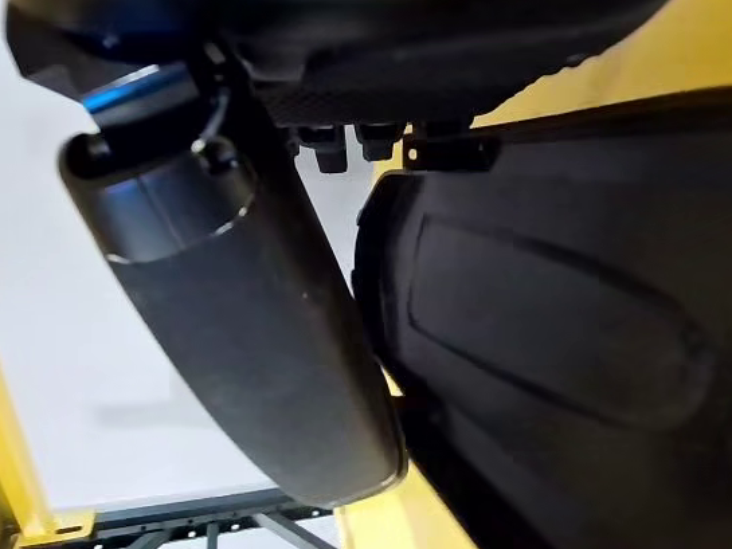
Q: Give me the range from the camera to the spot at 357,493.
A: 92 mm from the camera.
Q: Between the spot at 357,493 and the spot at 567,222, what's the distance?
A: That's roughly 74 mm.
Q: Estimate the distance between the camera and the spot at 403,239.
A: The depth is 131 mm.
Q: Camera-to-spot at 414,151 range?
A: 126 mm.
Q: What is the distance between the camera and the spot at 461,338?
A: The camera is 103 mm from the spot at 461,338.
